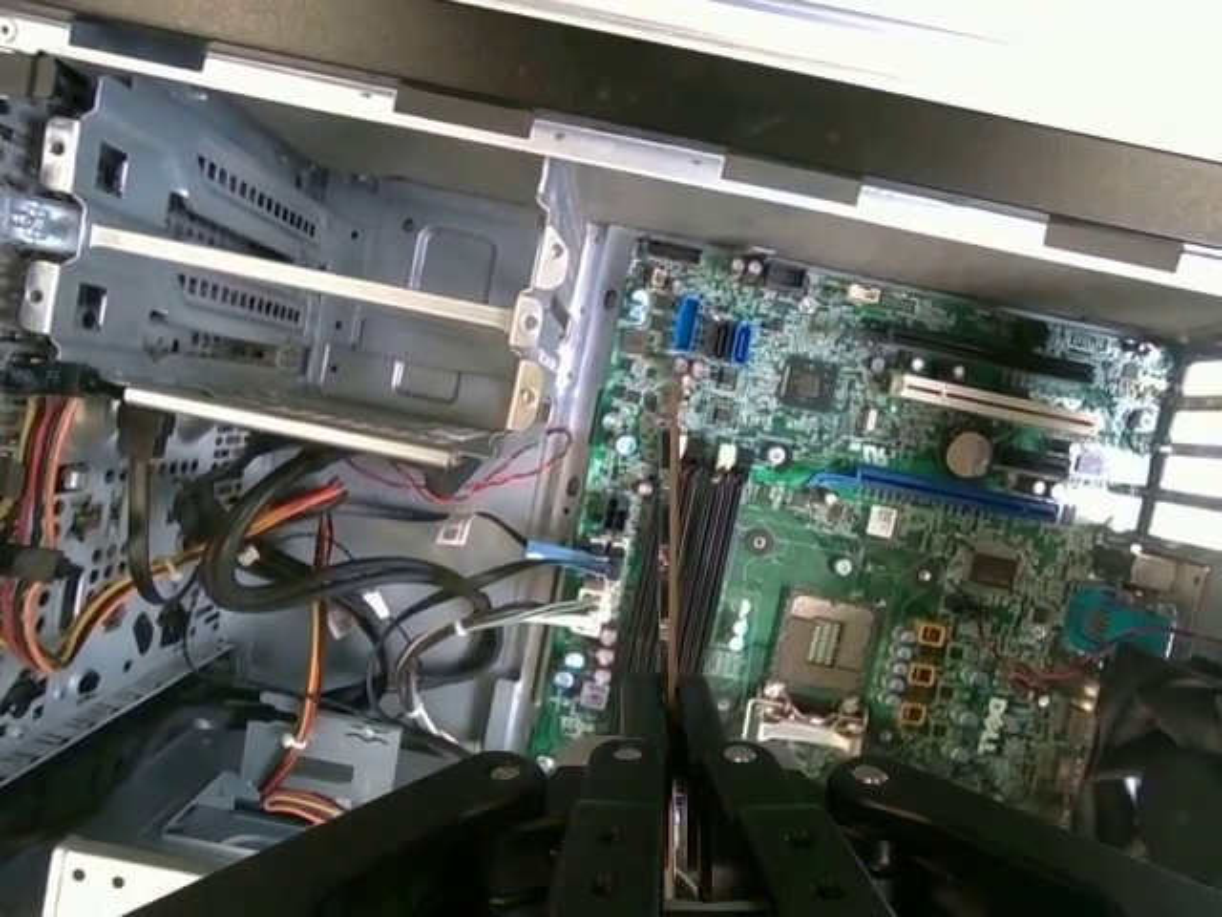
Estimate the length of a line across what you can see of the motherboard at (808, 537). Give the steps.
True span ~ 25.0 cm
Edge pixels: (584, 491), (1182, 615)
Span in pixels = sqrt((1182 - 584)**2 + (615 - 491)**2) = 611 px
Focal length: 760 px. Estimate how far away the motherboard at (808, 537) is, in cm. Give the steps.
Distance = focal length * true span / span in pixels = 760 * 25.0 / 611 = 31.1 cm
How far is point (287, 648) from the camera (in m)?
0.346
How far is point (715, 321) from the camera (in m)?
0.322
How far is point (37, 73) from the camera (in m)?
0.174
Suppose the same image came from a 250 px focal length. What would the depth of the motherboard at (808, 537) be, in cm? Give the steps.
Distance = focal length * true span / span in pixels = 250 * 25.0 / 611 = 10.2 cm
